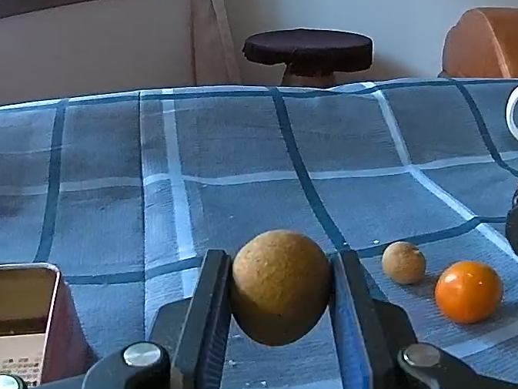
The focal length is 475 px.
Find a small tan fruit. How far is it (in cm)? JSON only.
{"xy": [404, 262], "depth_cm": 26.6}
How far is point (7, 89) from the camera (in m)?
1.301
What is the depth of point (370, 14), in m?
2.486
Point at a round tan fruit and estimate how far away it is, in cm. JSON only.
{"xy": [281, 309], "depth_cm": 10.3}
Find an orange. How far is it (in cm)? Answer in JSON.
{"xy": [468, 291], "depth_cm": 22.5}
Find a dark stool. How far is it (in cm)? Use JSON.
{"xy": [308, 51], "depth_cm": 211.0}
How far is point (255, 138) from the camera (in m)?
0.417
